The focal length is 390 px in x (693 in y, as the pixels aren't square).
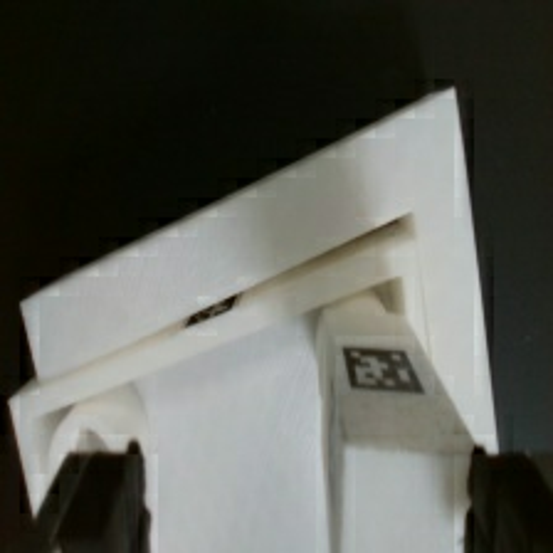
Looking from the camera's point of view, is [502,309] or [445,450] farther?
[502,309]

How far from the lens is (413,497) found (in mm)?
87

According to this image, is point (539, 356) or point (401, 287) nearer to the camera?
point (401, 287)

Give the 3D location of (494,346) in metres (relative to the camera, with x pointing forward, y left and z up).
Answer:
(0.173, -0.095, -0.019)

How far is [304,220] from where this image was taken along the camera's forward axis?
141mm

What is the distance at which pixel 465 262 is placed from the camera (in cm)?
14.1

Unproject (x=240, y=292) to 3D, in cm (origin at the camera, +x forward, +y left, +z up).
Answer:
(14.9, 1.5, -0.4)

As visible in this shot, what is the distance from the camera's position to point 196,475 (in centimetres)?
18.3

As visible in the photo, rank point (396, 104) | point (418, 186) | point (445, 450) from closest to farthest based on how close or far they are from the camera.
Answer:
point (445, 450) < point (418, 186) < point (396, 104)

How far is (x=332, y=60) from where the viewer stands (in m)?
0.162

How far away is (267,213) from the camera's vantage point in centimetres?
14.2

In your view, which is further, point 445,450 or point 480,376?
point 480,376

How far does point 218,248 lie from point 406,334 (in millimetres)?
69

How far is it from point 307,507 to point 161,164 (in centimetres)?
11.0

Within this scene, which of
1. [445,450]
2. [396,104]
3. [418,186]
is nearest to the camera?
[445,450]

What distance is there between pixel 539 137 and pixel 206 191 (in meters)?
0.141

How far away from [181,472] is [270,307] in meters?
0.073

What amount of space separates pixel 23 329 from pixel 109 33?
87 mm

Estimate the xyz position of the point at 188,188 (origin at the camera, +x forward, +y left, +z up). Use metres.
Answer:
(0.170, 0.040, 0.020)

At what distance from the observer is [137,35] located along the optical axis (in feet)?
0.538

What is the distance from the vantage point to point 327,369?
129 mm

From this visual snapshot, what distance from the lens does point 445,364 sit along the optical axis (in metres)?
0.145

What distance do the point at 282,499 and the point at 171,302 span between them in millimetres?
77
